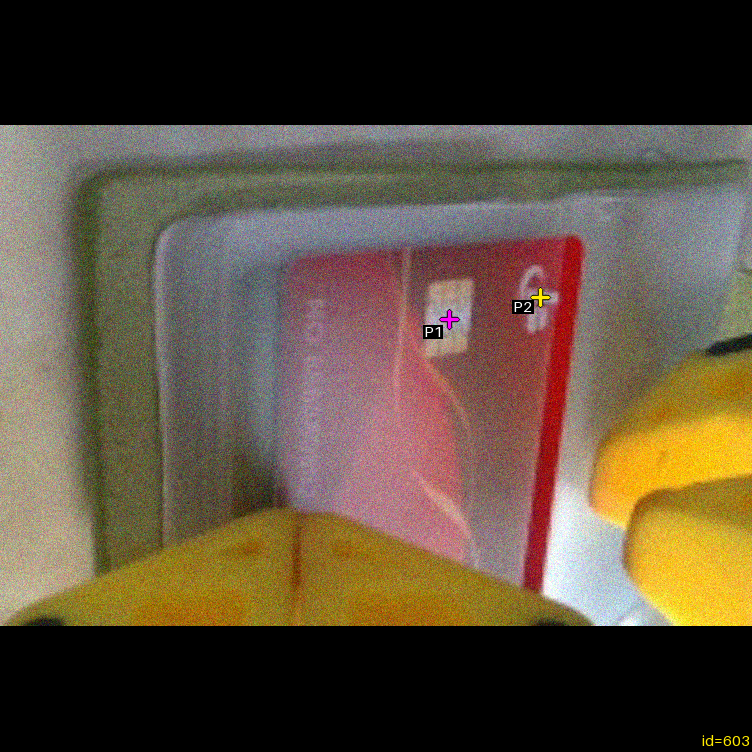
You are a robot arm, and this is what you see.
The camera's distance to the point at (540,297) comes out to 11.1 centimeters.
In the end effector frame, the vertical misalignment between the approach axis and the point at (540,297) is 2.1 centimeters up.
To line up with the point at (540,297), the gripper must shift right.
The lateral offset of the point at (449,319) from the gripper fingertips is 2.1 centimeters right.
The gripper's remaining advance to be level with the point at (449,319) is 1.8 centimeters.
